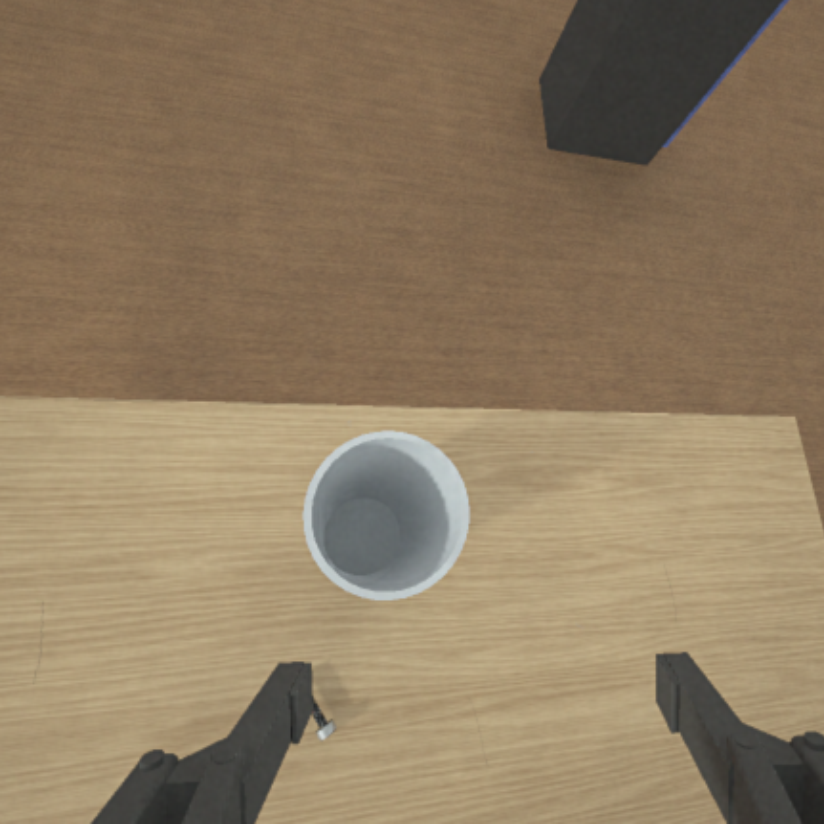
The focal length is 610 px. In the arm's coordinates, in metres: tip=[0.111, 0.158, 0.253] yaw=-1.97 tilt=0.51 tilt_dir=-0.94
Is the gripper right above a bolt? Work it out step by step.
Bolt: at (322, 723)
Where the gripper would land: (389, 645)
Gap right in the image ≈ -0.033 m
Gap up in the image ≈ -0.033 m
Image right, in the arm's axes = (cos(yaw), sin(yaw)) = (cos(-1.97), sin(-1.97)) = (-0.389, -0.921)
Image up, in the arm's axes = (-sin(yaw), cos(yaw)) = (0.921, -0.389)
Move = gap right × image right + gap up × image up = -0.033 × (-0.389, -0.921) + (-0.033) × (0.921, -0.389) = (-0.018, 0.043) m
New position = tip + move = (0.111, 0.158) + (-0.018, 0.043) = (0.093, 0.201) m
Distance to move = √((-0.018)² + 0.043²) = 0.047 m
Lined up (within 0.02 m)? 0.047 ≥ 0.02, so no
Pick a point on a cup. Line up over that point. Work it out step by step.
Cup: at (387, 515)
Where the gripper would land: (389, 645)
Gap right in the image ≈ -0.006 m
Gap up in the image ≈ 0.067 m
Image right, in the arm's axes = (cos(yaw), sin(yaw)) = (cos(-1.97), sin(-1.97)) = (-0.389, -0.921)
Image up, in the arm's axes = (-sin(yaw), cos(yaw)) = (0.921, -0.389)
Move = gap right × image right + gap up × image up = -0.006 × (-0.389, -0.921) + 0.067 × (0.921, -0.389) = (0.064, -0.021) m
New position = tip + move = (0.111, 0.158) + (0.064, -0.021) = (0.175, 0.137) m
Distance to move = √(0.064² + (-0.021)²) = 0.067 m
Lined up before the move (within 0.02 m)? 0.067 ≥ 0.02, so no
